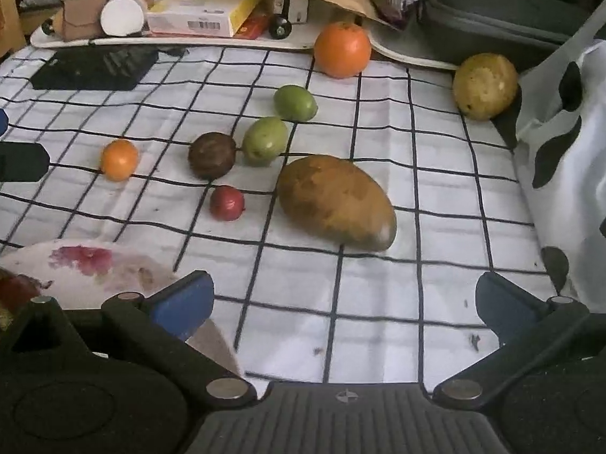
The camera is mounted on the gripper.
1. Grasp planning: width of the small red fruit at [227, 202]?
2.2 centimeters.
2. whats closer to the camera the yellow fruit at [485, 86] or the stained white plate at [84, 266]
The stained white plate.
